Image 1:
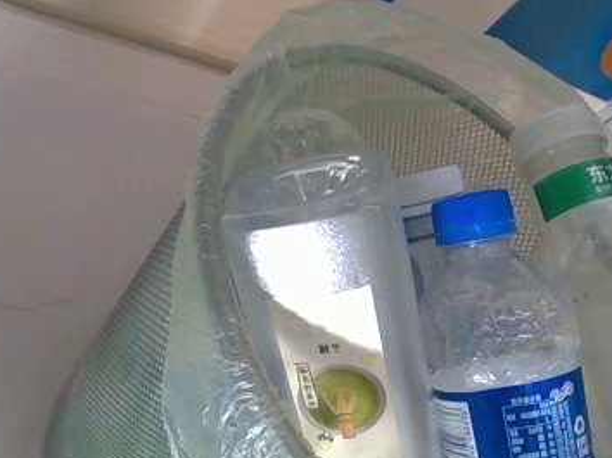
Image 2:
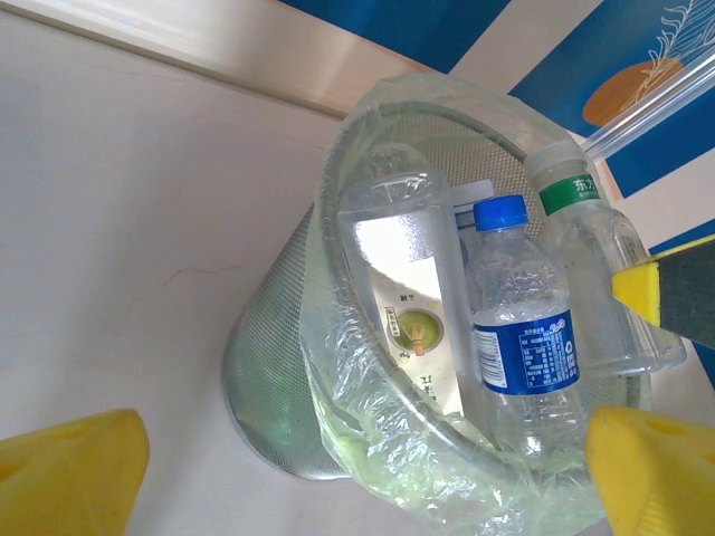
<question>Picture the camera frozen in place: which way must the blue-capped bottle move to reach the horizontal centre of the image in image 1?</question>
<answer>Left.</answer>
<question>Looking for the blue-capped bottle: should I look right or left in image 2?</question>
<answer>Right.</answer>
